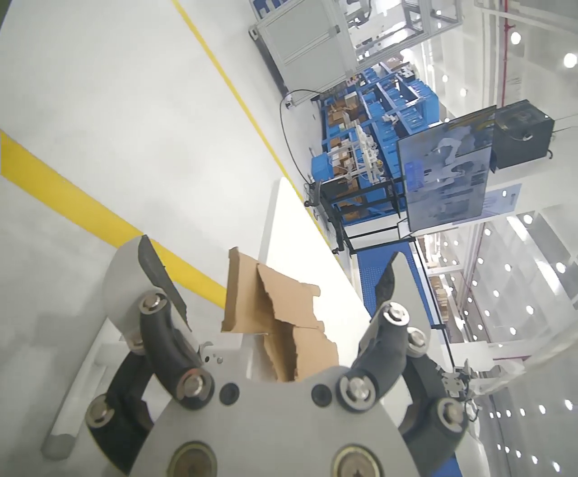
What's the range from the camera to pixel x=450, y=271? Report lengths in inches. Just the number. 215.7
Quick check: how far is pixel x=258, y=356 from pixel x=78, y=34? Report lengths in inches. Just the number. 48.0
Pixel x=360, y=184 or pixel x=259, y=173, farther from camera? pixel x=360, y=184
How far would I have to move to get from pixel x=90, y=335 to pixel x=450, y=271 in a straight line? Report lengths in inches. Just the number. 279.4
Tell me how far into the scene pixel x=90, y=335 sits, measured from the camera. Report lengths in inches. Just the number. 21.7
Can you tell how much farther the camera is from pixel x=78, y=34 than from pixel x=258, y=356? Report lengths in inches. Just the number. 18.1
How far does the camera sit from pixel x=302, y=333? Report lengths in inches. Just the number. 10.4
